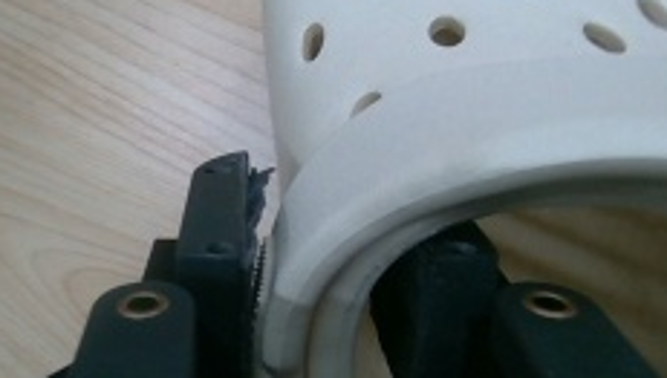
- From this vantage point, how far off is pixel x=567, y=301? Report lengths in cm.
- 7.5 centimetres.
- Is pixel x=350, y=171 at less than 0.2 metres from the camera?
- Yes.
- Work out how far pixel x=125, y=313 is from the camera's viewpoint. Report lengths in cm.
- 6.7 centimetres.
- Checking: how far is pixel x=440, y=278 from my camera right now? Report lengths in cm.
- 7.5 centimetres.
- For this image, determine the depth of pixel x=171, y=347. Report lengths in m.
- 0.062 metres.
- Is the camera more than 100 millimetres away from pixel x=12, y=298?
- Yes.
